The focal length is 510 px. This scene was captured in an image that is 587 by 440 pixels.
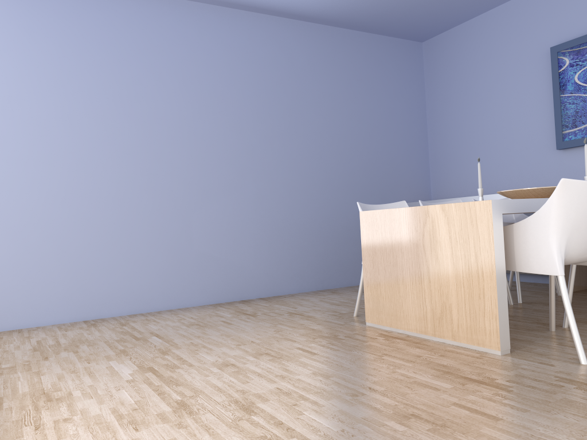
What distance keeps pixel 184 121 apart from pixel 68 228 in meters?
1.32

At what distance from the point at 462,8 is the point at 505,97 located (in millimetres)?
975

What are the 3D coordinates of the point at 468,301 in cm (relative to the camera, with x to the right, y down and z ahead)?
(86, 40, 248)

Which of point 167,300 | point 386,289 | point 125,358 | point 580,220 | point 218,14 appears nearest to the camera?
point 580,220

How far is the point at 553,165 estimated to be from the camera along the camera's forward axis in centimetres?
455

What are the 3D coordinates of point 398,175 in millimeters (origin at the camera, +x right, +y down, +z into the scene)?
(1157, -491, 5623)

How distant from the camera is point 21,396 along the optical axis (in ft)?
6.94

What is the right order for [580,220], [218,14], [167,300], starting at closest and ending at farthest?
[580,220] < [167,300] < [218,14]

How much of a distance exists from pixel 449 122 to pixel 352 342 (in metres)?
3.59

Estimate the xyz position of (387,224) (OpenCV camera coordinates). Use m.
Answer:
(0.55, 0.03, 2.98)

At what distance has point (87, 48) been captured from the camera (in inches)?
160

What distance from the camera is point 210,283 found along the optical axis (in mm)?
4496

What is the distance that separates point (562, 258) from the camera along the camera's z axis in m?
2.25

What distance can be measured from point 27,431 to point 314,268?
3505 mm

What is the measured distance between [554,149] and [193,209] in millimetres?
3252

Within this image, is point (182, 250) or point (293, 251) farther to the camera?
point (293, 251)

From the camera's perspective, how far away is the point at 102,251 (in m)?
4.06

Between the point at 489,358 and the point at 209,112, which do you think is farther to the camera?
the point at 209,112

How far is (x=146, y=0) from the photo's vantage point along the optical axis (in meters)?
4.31

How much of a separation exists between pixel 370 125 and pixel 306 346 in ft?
10.8

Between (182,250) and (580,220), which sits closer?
(580,220)

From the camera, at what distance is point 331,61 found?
5239 millimetres

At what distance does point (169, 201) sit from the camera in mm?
4343
